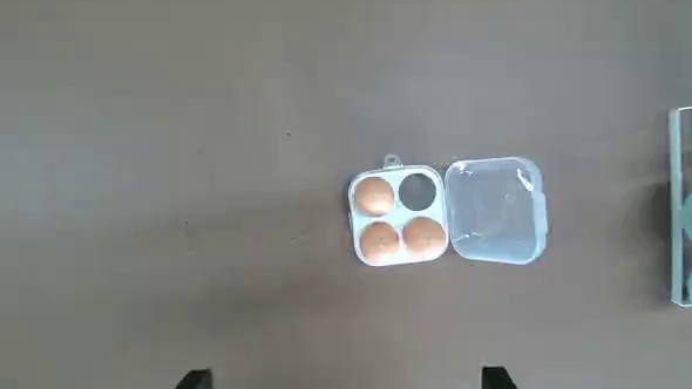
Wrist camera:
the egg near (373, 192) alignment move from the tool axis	Right 0.4 centimetres / up 3.8 centimetres
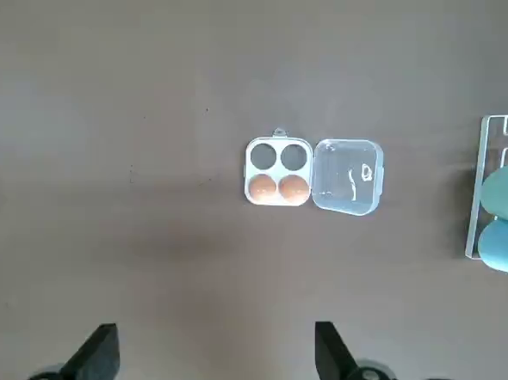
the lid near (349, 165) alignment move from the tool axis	Right 17.3 centimetres / up 7.8 centimetres
